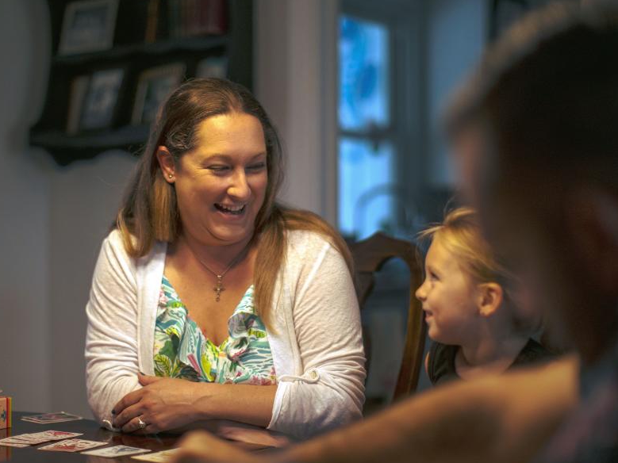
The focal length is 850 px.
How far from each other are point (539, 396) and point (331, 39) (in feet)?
8.39

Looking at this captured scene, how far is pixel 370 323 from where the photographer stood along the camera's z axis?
14.3 feet

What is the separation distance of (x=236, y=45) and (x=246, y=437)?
5.74ft

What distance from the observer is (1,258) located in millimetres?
3475

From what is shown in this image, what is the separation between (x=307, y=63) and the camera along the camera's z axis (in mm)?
2968

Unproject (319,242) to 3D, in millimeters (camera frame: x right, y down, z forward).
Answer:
(22, 23, 1864)

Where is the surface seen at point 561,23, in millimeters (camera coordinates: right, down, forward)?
(145, -119, 492)

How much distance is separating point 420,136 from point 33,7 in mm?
2697

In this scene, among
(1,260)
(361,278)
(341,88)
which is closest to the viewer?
(361,278)

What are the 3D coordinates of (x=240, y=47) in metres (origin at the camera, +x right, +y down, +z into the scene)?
(-0.24, -0.64, 2.95)

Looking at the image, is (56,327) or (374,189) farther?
(374,189)

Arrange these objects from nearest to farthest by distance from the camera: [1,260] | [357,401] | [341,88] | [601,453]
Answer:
[601,453] → [357,401] → [1,260] → [341,88]

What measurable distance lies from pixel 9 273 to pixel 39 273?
15 centimetres

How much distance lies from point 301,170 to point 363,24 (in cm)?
246

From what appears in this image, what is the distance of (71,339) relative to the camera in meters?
3.58

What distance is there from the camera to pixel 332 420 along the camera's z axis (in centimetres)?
162

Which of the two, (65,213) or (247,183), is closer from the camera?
(247,183)

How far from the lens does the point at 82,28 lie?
3.44m

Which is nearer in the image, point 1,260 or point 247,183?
point 247,183

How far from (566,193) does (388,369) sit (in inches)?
162

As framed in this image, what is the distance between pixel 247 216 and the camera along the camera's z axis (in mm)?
1860

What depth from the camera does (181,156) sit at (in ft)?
6.17

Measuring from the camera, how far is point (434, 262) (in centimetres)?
169
